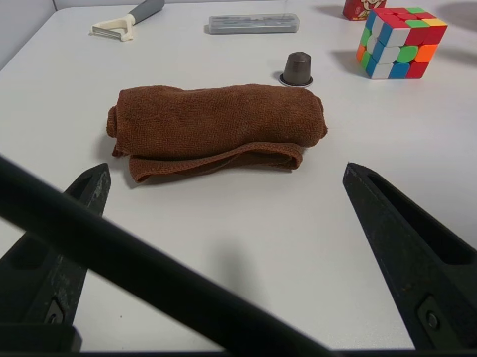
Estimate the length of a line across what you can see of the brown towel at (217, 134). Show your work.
Actual size ≈ 6.3 cm
Opposite edges: (213, 88), (220, 169)
Apparent size = √((220 - 213)² + (169 - 88)²) = 81 px
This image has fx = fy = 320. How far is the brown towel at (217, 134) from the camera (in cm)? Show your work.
Depth = focal length × actual size / apparent size = 320 × 6.3 / 81 = 24.9 cm
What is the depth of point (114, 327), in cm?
17.0
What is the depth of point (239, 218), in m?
0.220
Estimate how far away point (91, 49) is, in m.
0.430
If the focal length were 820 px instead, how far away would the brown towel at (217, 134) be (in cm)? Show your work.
Depth = focal length × actual size / apparent size = 820 × 6.3 / 81 = 63.8 cm
